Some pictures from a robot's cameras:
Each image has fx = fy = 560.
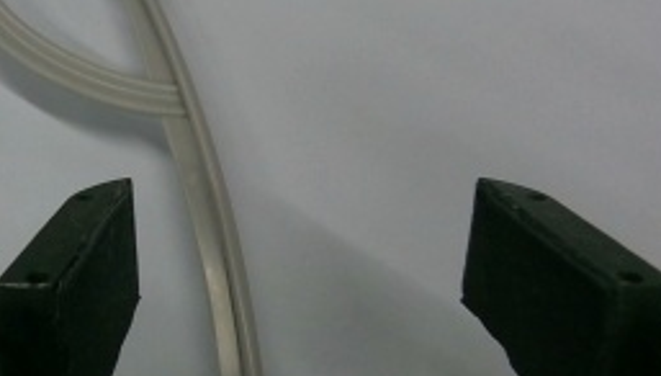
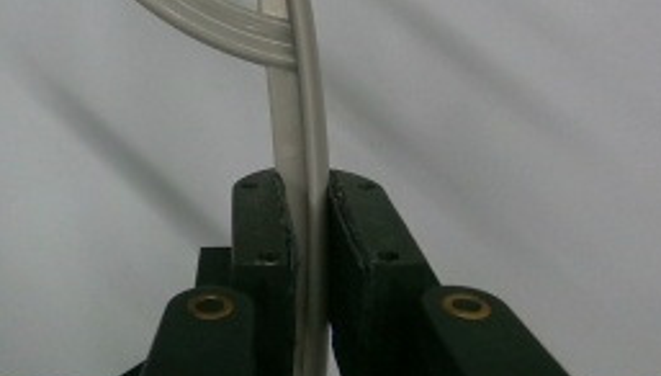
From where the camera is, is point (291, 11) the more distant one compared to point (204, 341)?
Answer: yep
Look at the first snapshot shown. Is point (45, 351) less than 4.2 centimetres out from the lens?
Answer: nope
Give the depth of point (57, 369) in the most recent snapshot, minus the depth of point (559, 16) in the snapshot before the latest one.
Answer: -2.7 centimetres
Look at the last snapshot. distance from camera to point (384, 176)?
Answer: 18.9 centimetres
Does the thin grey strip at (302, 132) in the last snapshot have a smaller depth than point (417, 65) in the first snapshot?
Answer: yep
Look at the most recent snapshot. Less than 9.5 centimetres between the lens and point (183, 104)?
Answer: nope
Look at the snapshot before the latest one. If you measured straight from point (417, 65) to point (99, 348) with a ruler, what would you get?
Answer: 11.7 centimetres
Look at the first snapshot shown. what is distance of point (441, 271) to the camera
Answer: 14.0 centimetres
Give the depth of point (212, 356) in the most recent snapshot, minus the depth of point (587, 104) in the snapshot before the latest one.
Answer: -10.6 centimetres
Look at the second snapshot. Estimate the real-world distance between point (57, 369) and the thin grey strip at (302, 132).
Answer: 11.0 centimetres
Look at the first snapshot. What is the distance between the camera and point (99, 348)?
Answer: 7.4 centimetres
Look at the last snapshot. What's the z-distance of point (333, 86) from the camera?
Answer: 19.6 centimetres
